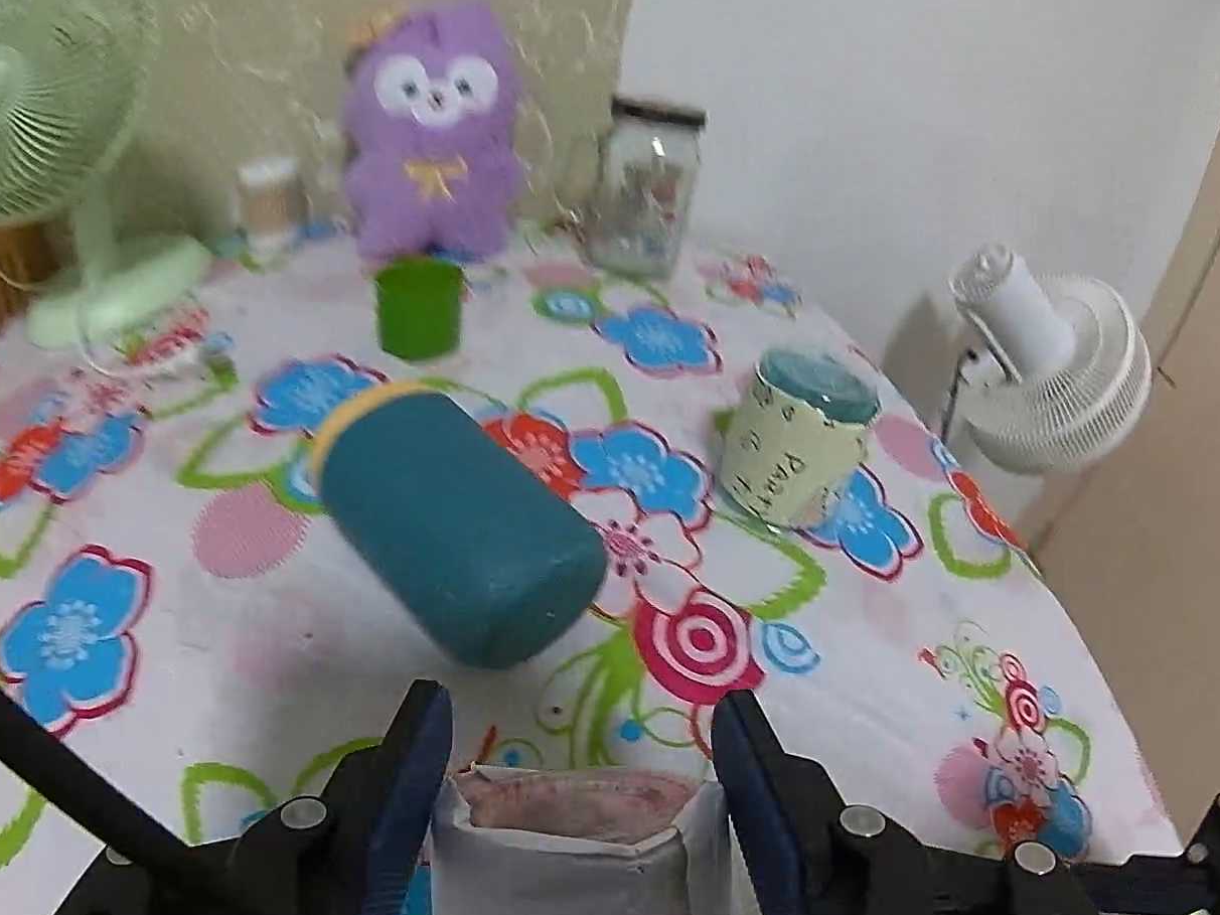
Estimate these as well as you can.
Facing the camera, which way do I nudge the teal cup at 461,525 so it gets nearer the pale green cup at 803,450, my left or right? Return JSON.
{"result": "left"}
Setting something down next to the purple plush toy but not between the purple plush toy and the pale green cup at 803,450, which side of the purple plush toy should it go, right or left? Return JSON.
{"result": "left"}
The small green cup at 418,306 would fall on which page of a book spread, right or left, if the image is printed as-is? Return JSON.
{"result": "left"}
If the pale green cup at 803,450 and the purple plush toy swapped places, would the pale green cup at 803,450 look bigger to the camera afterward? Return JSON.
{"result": "no"}
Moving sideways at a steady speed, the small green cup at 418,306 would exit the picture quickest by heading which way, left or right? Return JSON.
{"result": "left"}
